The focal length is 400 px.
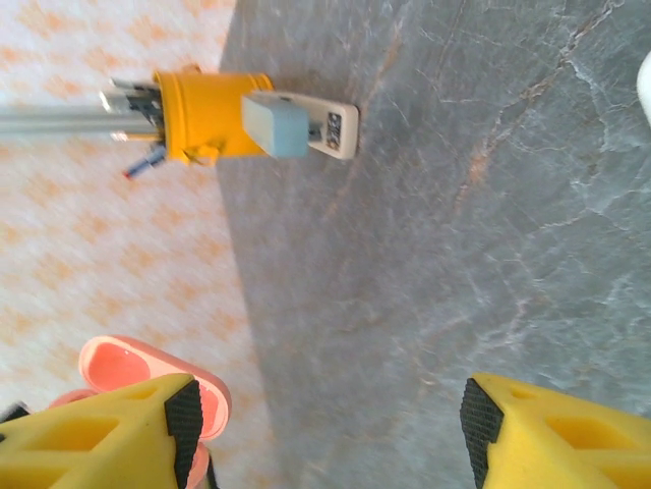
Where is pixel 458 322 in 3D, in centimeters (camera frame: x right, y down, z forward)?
(7.6, 4.8, 23.5)

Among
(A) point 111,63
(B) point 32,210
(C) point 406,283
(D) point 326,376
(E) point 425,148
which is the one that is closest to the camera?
(E) point 425,148

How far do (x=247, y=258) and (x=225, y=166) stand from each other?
0.160 metres

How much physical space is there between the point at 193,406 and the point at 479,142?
0.587 feet

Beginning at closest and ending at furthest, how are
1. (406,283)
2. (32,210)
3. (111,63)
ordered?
1. (406,283)
2. (111,63)
3. (32,210)

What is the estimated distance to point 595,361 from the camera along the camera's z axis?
0.166m

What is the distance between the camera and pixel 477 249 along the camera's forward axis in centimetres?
21.4

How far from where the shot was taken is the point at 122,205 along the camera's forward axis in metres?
0.709

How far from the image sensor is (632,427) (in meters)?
0.065

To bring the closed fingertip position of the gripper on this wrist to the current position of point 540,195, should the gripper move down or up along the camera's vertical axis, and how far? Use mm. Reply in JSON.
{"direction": "up", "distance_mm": 56}

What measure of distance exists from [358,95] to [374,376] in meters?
0.223

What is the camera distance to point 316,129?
29.9 centimetres

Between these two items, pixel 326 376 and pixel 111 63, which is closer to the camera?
pixel 326 376

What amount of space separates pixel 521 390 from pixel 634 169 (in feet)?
0.365

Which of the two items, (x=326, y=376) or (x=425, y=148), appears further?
(x=326, y=376)

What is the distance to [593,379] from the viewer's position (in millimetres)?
168

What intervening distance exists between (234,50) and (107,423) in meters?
0.548

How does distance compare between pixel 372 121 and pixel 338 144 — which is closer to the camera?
pixel 372 121

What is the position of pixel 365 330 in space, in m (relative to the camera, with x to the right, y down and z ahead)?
(0.030, 0.075, 0.332)

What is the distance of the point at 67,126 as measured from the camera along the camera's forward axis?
685mm

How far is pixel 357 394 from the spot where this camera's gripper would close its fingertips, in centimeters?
29.1

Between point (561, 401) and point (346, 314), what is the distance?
0.287 meters

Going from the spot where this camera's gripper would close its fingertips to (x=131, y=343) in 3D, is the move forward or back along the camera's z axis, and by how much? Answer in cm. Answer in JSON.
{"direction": "forward", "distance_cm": 5.1}

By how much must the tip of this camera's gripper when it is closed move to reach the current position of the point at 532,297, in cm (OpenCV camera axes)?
(9.6, -0.8, 9.5)

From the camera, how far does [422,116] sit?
0.773 feet

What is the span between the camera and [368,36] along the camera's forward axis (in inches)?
10.58

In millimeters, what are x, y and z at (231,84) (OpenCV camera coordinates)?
(-102, -163, 410)
